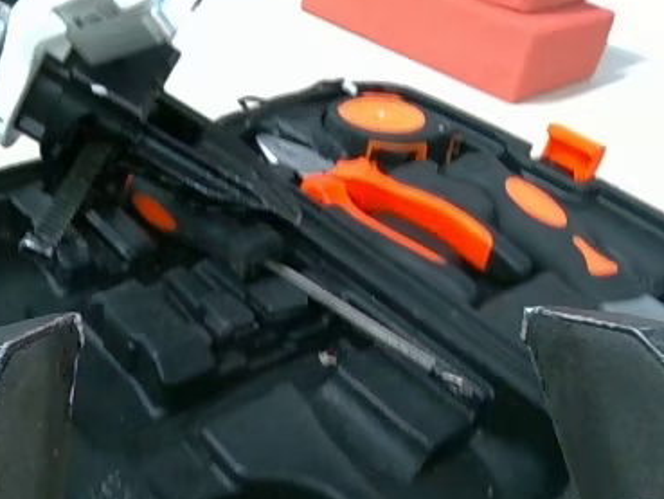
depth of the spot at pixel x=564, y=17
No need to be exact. approx. 53 cm
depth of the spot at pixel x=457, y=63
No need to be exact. approx. 54 cm
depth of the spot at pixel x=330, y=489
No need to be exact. approx. 18 cm
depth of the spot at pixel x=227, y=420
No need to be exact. approx. 20 cm
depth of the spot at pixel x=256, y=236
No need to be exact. approx. 25 cm
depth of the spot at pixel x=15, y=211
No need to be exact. approx. 25 cm
